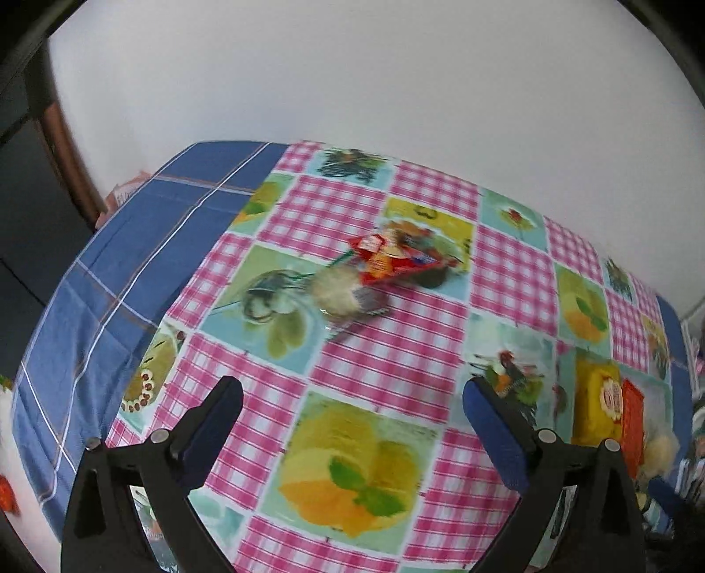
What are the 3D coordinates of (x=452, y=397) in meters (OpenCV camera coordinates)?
(0.089, 0.083, 0.216)

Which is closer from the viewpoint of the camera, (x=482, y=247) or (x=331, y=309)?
(x=331, y=309)

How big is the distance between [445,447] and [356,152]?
1.280ft

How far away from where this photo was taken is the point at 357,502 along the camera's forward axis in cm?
16.8

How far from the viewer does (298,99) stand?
33.9 centimetres

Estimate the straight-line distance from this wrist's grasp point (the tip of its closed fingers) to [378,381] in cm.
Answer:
9.9

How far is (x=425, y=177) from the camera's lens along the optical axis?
13.42 inches

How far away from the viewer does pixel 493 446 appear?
7.6 centimetres

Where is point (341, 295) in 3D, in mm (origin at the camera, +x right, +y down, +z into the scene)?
(-9, -7, 238)

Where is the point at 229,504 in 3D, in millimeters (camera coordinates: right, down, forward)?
(-98, 162, 156)

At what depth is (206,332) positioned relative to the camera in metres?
0.234

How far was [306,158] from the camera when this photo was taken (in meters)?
0.355

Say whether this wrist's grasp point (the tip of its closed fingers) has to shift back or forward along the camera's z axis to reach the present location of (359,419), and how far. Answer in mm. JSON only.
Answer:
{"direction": "forward", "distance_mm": 73}

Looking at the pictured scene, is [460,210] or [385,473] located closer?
[385,473]

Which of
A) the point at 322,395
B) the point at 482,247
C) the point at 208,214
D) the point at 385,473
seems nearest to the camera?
the point at 385,473

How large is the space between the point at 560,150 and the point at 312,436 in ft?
1.521

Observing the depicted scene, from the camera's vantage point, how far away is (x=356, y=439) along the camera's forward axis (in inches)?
7.71

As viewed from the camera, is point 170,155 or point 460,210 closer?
point 460,210

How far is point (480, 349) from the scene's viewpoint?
24.0cm

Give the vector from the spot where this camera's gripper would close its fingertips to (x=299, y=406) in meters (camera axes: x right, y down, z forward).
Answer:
(-0.042, 0.049, 0.076)

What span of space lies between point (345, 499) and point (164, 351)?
0.708 ft

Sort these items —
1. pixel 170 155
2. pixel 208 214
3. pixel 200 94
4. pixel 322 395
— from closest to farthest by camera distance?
pixel 322 395, pixel 208 214, pixel 200 94, pixel 170 155

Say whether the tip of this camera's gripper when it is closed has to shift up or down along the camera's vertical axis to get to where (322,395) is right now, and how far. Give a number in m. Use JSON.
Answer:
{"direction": "down", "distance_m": 0.041}

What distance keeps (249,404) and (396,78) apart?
42.4 cm

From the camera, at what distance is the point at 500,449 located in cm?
7.1

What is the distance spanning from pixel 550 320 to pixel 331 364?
254mm

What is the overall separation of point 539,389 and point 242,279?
1.087 ft
